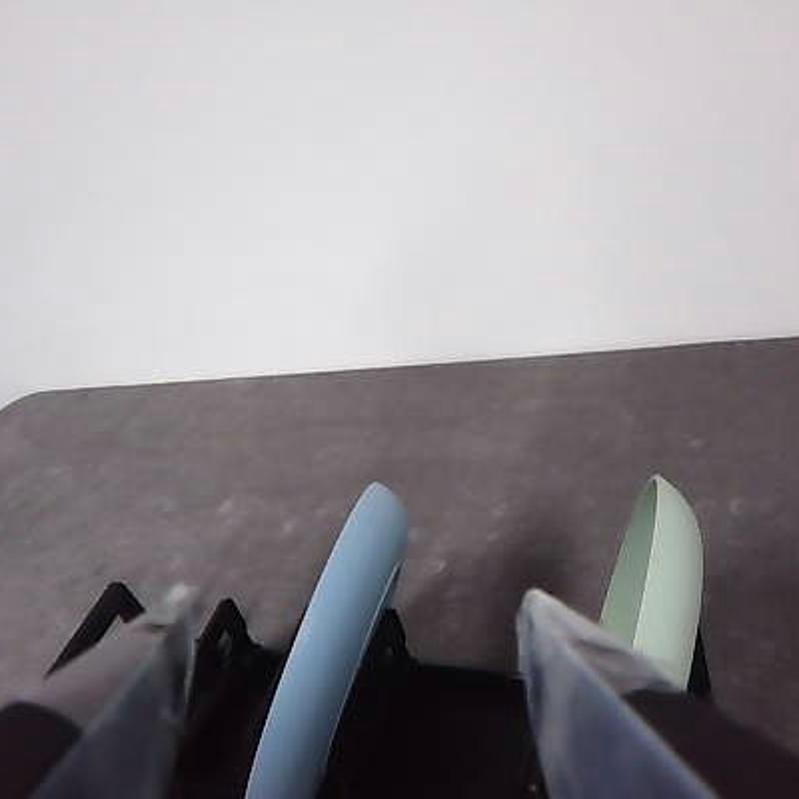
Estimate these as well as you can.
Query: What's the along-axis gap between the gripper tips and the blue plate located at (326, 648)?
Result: Estimated 0.23 m.
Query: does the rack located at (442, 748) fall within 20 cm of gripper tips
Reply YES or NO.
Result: NO
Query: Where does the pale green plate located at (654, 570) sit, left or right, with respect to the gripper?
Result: Should be right.
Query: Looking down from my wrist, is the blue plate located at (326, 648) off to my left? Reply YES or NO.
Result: YES
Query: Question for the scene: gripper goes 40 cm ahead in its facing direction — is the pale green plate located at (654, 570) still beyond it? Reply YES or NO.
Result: NO
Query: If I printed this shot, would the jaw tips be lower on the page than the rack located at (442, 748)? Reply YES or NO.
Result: NO.
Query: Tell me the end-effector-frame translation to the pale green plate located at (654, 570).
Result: Move the gripper 0.12 m right, 0.10 m down and 0.20 m forward.
